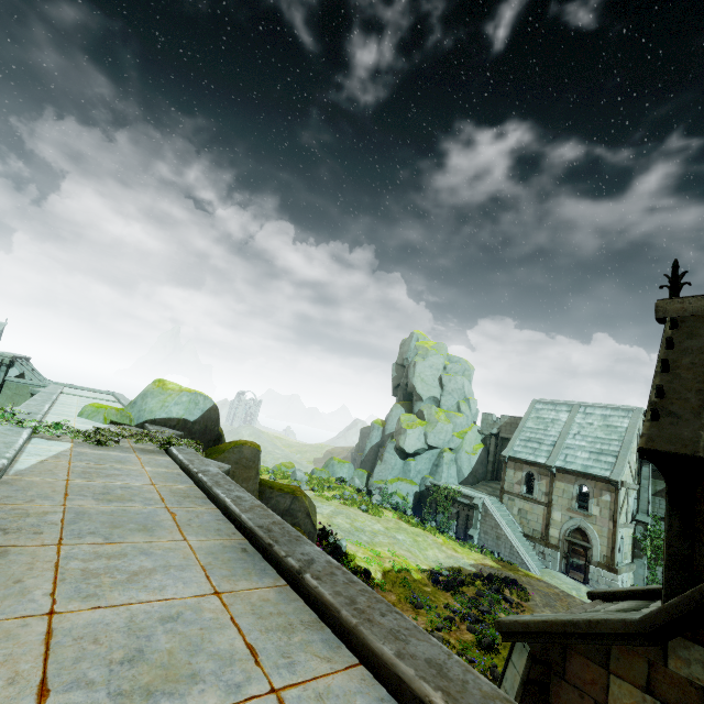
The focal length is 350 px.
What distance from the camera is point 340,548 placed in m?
17.2

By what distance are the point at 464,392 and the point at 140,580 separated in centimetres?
4012

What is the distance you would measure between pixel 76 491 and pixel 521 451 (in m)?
32.4

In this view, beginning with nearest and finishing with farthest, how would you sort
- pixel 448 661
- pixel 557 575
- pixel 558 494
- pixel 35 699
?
pixel 35 699 → pixel 448 661 → pixel 557 575 → pixel 558 494

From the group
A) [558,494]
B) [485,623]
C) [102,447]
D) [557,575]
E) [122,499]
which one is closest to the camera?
[122,499]

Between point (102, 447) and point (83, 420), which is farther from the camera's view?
point (83, 420)

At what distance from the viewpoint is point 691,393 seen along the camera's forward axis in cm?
576

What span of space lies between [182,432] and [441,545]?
21.7 meters

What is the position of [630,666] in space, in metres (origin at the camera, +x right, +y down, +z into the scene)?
(3.78, 4.26, 4.77)

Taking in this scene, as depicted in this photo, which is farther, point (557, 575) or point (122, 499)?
point (557, 575)

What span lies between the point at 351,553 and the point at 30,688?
18.5m

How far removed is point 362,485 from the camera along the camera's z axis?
113ft

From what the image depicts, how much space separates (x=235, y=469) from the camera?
13.3m

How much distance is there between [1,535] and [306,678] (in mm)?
3543

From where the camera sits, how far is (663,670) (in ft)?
14.9

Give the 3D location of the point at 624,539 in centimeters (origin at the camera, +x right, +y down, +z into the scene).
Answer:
(1955, 1347, 2528)

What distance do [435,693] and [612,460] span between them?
30716 mm

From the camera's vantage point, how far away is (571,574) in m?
25.8

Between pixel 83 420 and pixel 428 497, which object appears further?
pixel 428 497

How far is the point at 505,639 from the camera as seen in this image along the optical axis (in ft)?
19.1

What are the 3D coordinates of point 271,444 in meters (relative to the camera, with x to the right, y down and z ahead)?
(-17.67, 20.32, 76.94)

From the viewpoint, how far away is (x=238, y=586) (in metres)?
3.67

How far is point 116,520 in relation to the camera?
4.64 m
